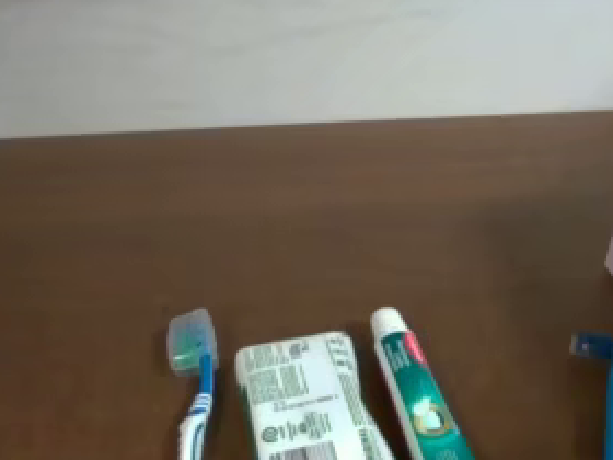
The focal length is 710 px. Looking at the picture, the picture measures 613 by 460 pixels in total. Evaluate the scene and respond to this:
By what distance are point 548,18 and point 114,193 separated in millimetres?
390

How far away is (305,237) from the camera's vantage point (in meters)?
0.472

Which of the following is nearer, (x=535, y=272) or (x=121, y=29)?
(x=535, y=272)

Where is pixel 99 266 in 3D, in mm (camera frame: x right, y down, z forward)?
(-130, 23, 445)

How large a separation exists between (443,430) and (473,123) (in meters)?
0.388

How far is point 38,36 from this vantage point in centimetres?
57.9

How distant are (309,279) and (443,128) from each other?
0.257 m

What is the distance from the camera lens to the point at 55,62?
59.2 cm

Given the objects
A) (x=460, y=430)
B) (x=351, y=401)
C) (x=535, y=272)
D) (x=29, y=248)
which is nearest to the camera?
(x=351, y=401)

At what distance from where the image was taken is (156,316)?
1.314 ft

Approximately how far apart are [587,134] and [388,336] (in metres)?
0.358

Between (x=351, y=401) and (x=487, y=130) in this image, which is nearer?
(x=351, y=401)

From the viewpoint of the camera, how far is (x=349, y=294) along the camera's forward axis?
0.418 metres

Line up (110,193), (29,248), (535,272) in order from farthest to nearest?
(110,193)
(29,248)
(535,272)

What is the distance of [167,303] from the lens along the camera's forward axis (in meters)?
0.411

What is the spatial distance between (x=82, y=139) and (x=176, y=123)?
83mm

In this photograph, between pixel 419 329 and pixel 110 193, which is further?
pixel 110 193

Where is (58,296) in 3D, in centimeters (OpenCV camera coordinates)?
(-14.7, 4.0, 41.8)

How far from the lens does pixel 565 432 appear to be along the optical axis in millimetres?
326

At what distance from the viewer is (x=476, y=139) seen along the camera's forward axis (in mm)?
607

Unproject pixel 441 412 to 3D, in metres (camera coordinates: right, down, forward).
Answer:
(0.059, 0.080, 0.311)

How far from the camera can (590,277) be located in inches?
16.93

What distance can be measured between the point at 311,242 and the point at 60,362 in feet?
0.576
